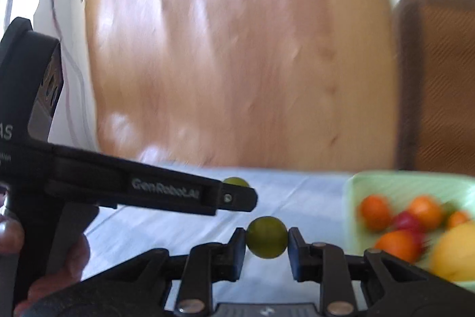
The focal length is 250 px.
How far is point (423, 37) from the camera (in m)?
0.250
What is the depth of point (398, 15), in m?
0.252
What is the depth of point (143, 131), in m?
0.551
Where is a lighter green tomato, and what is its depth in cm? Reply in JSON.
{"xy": [267, 237], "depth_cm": 12.8}
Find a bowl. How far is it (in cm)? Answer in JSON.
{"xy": [366, 183], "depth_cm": 26.4}
